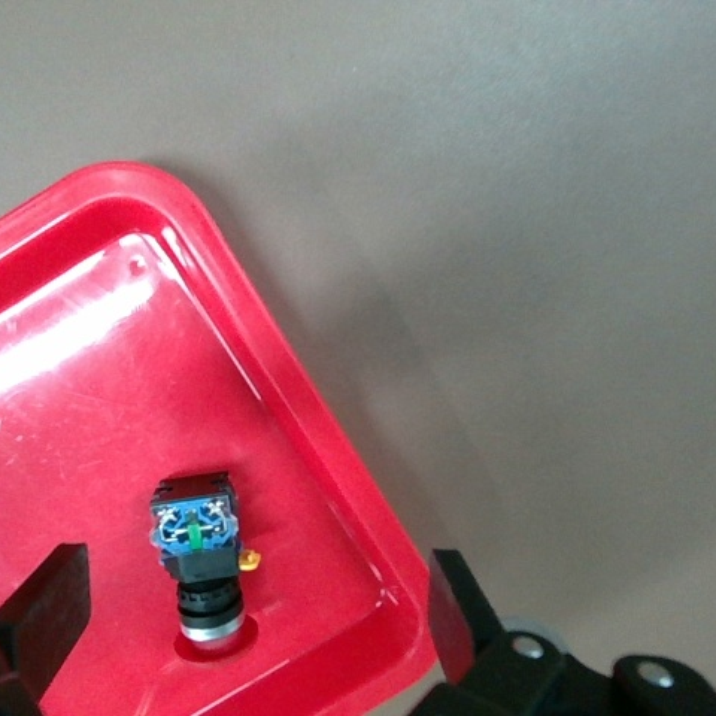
### Point to the button.
(197,554)

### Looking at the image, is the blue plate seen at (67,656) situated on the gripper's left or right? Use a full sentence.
I can't find the blue plate in this picture.

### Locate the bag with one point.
I can't tell, because I don't see any bag.

